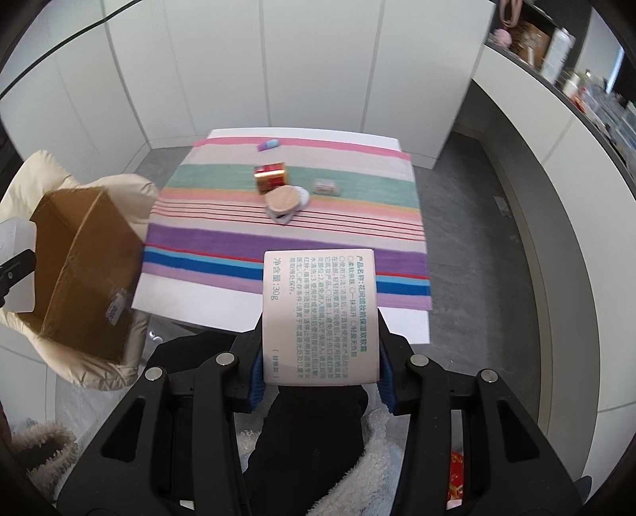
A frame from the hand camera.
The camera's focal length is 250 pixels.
distance the desk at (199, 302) to the printed carton at (318, 314): 14.4 inches
more distant: the printed carton or the desk: the desk
the printed carton width: 1.7 inches
